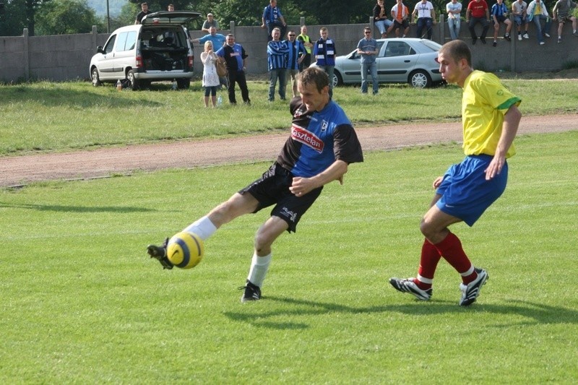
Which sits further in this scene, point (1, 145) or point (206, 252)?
point (1, 145)

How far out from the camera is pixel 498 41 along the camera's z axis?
108ft

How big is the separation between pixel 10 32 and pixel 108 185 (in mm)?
68269

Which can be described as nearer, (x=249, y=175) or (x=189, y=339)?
(x=189, y=339)

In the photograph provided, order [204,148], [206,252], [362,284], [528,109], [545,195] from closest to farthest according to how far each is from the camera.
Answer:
[362,284]
[206,252]
[545,195]
[204,148]
[528,109]

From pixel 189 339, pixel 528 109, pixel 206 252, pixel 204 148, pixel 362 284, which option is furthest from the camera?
pixel 528 109

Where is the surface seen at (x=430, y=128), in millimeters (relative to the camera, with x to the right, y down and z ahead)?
(3194, -1454, 21031)

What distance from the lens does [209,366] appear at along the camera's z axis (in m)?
5.26

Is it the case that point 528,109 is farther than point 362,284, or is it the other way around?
point 528,109

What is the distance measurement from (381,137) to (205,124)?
4.35m

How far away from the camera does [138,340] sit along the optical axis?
573 centimetres

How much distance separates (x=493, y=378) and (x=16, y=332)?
117 inches

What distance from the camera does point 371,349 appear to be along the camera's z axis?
5547 millimetres

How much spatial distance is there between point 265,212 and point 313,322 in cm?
529

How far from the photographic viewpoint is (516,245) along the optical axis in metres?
8.48

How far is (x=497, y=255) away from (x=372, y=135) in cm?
1198

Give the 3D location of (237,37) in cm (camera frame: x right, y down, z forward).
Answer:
(-190, -571, 3419)

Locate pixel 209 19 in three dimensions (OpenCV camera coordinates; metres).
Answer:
(-2.56, -5.53, 29.81)

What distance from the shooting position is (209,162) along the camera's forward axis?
16.9m

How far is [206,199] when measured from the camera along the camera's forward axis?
12.7 metres

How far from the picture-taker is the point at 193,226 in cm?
638

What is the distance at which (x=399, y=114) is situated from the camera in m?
22.9

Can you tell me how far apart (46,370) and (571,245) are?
16.6 feet
